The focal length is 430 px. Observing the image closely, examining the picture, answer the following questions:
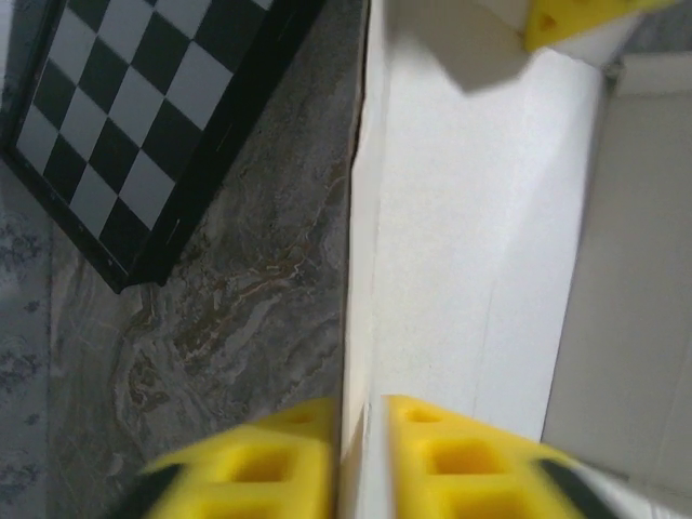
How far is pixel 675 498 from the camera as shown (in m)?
0.20

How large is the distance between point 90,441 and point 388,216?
0.43 metres

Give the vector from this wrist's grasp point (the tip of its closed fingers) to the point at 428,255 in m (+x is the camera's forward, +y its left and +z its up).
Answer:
(0.032, -0.021, 0.036)

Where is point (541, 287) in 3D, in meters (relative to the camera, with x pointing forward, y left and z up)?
(0.184, -0.083, -0.012)

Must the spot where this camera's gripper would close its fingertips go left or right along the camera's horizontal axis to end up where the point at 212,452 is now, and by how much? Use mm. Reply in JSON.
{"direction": "left", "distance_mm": 23}

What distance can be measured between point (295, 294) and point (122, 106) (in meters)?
0.17

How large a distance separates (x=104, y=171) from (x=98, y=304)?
0.455ft

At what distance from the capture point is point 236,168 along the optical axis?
0.30 meters

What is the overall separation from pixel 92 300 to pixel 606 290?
40.1cm

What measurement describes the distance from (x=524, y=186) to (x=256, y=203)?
0.19 meters

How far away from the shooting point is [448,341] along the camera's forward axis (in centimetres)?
14.1

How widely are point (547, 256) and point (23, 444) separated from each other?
50.3 cm

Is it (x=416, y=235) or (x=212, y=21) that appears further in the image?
(x=212, y=21)

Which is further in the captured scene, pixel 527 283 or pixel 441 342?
pixel 527 283

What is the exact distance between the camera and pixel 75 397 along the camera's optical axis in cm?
40.7

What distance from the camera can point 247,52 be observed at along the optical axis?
0.800 ft

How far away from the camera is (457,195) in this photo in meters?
0.13

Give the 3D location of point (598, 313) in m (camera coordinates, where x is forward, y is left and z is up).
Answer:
(0.203, -0.119, -0.025)

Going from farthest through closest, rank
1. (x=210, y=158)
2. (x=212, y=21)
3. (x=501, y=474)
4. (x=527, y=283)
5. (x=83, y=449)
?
(x=83, y=449) > (x=210, y=158) > (x=212, y=21) > (x=527, y=283) > (x=501, y=474)

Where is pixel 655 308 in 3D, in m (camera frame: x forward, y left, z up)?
(0.192, -0.140, -0.022)

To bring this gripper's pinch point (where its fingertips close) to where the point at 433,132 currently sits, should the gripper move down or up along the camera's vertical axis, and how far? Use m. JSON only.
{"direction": "up", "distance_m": 0.070}

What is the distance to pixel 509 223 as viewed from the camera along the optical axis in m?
0.15

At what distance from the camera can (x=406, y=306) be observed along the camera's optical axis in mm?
122

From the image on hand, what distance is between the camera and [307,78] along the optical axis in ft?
0.90

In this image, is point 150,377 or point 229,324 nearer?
point 229,324

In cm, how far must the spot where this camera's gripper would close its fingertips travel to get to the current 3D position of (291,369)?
21.5

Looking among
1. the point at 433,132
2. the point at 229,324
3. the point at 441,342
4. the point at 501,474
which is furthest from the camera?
the point at 229,324
